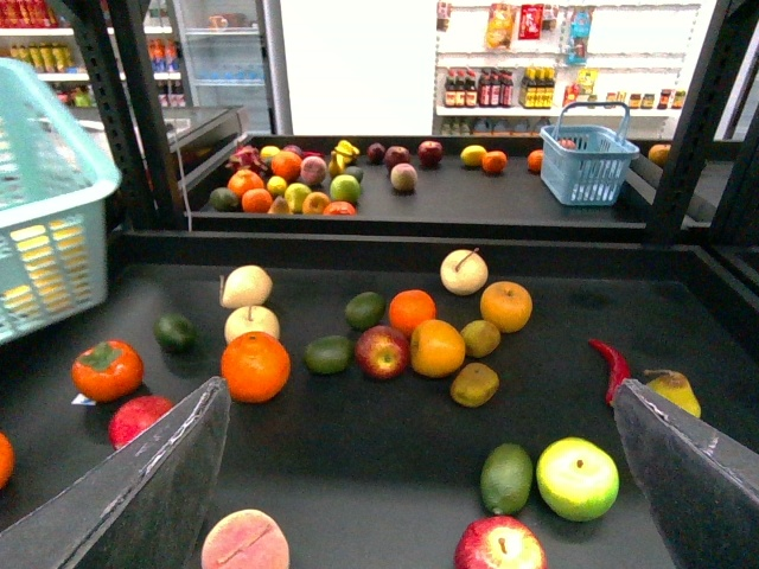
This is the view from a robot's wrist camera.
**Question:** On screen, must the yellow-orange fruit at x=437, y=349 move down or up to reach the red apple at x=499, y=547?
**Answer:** down

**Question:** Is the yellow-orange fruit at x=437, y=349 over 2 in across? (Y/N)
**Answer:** Y

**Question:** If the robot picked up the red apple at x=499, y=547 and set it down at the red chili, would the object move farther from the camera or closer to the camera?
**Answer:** farther

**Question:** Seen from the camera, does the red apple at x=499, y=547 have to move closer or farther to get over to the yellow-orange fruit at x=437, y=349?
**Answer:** farther

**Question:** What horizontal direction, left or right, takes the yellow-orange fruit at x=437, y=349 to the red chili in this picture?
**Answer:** right

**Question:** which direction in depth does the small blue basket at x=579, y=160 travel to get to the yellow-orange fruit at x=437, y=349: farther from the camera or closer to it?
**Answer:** closer

